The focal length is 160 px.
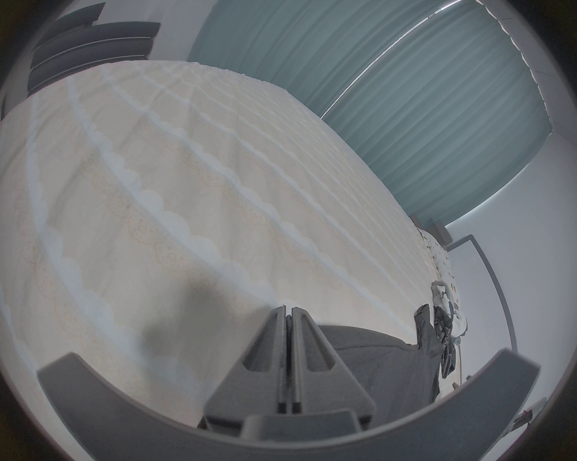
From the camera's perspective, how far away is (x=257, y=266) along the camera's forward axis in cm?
12.6

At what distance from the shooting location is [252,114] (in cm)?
28.3

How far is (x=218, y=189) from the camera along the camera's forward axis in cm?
14.0

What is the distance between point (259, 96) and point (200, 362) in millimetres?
616

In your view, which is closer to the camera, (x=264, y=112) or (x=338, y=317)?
(x=338, y=317)

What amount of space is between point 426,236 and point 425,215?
1.426ft

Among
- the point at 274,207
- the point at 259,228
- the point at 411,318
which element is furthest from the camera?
the point at 411,318

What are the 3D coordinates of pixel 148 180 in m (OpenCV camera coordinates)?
(-0.116, -0.042, 0.099)

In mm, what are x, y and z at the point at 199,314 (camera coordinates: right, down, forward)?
(-56, 53, 84)

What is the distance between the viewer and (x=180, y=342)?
0.07m

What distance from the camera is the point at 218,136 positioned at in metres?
0.18

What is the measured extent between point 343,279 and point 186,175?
0.676 ft

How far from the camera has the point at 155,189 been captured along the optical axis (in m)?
0.10

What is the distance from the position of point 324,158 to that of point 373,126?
1.07 m

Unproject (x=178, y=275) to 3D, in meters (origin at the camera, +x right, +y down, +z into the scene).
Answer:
(-0.071, 0.030, 0.087)

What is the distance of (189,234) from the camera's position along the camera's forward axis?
0.10 m

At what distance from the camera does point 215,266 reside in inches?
4.16

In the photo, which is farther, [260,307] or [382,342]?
[382,342]

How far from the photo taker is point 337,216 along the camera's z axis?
25.9 centimetres

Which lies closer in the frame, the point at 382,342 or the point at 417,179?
the point at 382,342

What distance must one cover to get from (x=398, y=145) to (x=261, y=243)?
4.835 feet

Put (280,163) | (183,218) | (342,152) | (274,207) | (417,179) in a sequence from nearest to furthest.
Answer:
(183,218) → (274,207) → (280,163) → (342,152) → (417,179)

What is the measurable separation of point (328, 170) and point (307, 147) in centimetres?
7.8
